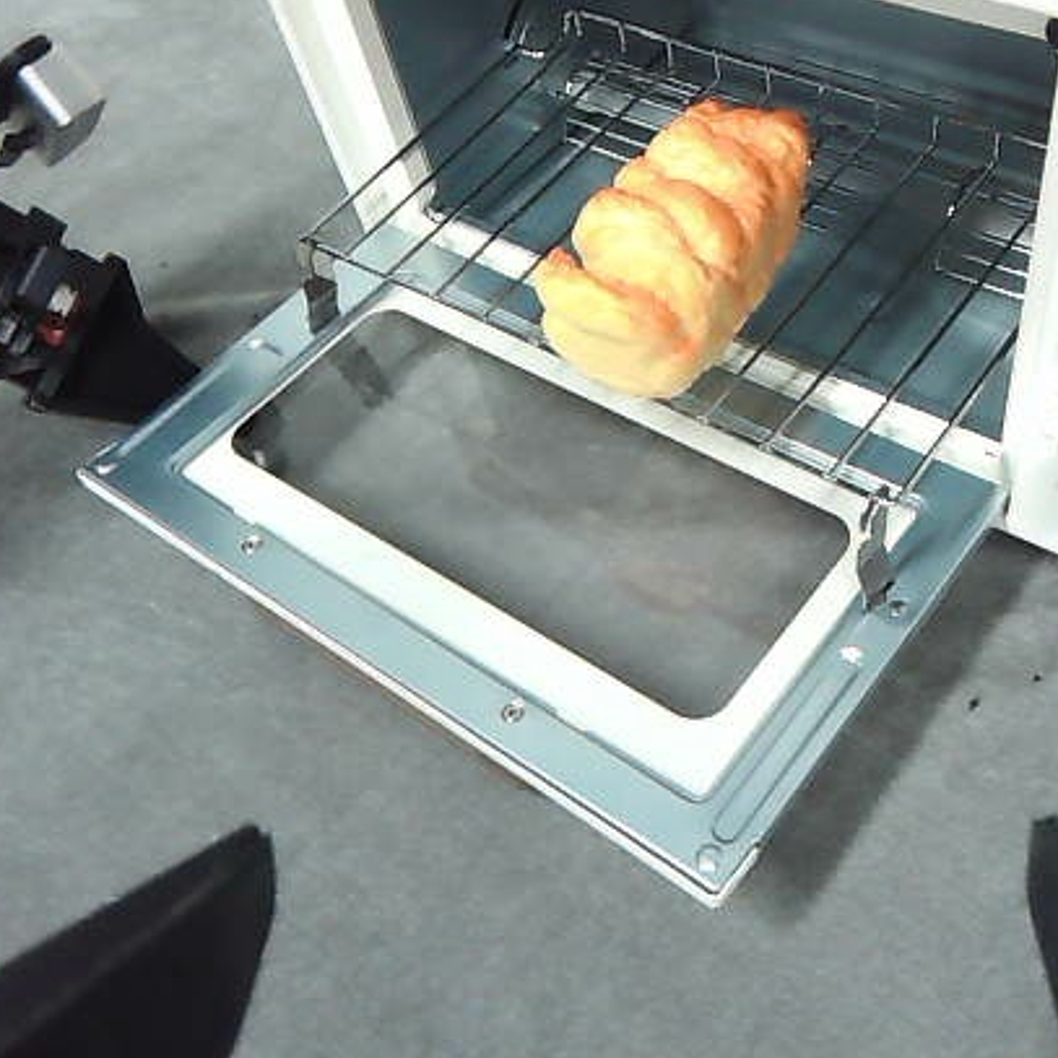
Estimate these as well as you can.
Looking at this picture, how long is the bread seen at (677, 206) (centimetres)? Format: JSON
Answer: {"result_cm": 10.6}
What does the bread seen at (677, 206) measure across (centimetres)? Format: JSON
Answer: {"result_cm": 5.8}
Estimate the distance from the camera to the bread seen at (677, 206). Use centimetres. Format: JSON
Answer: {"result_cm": 34.9}
